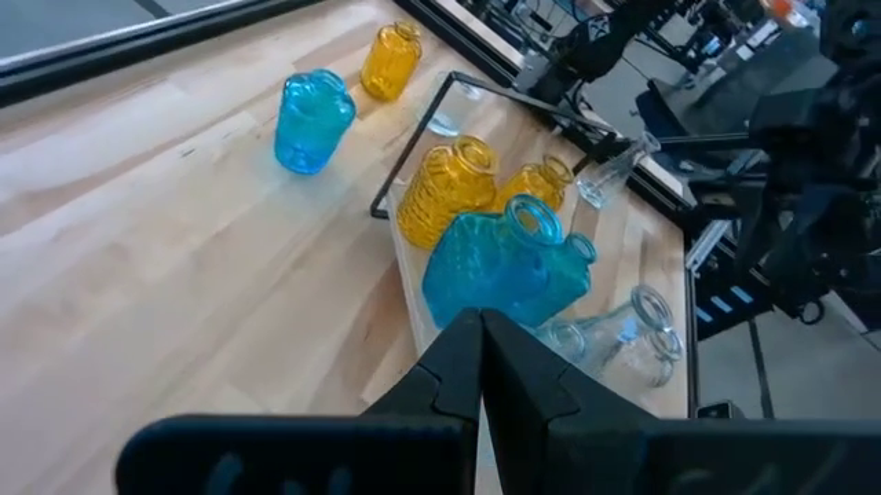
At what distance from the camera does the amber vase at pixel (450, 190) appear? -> 37.3 cm
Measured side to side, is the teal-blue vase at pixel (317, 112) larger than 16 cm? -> nope
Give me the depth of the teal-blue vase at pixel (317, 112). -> 40.8 cm
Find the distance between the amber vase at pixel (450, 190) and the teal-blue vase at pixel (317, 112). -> 14.8 cm
